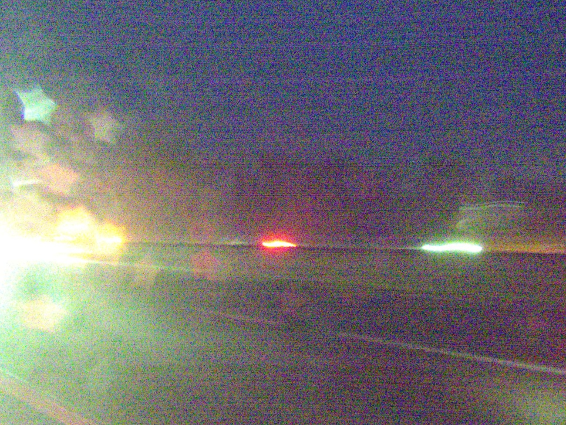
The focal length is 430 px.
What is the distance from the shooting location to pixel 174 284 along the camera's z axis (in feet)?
36.6

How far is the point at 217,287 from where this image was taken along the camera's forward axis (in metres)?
10.8

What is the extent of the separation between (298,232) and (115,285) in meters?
61.1

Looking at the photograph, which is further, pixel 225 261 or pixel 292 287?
pixel 225 261

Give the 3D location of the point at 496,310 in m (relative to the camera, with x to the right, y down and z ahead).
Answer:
(3.63, 1.63, 7.87)

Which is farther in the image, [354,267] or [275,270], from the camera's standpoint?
[275,270]

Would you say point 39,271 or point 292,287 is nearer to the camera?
point 292,287

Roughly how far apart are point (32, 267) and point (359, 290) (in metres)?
13.6

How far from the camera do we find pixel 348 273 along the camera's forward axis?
36.7 ft

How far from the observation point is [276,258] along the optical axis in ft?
41.1

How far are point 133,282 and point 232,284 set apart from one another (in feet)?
9.47

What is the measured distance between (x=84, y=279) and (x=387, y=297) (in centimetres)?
854

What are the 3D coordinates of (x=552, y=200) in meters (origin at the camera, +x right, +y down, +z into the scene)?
(11.62, -0.49, 20.40)

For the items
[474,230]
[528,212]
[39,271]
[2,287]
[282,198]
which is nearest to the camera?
[474,230]

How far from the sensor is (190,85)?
5.37 feet

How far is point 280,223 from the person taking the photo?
239 ft

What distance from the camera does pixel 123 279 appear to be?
1262 cm

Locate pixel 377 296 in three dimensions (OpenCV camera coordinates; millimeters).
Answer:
(2157, 1892, 10296)

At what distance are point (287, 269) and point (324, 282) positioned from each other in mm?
1372

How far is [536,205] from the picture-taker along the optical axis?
2082 cm

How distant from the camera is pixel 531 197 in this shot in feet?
68.3

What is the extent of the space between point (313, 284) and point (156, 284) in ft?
13.5

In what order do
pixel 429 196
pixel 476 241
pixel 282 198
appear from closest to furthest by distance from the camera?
1. pixel 476 241
2. pixel 429 196
3. pixel 282 198
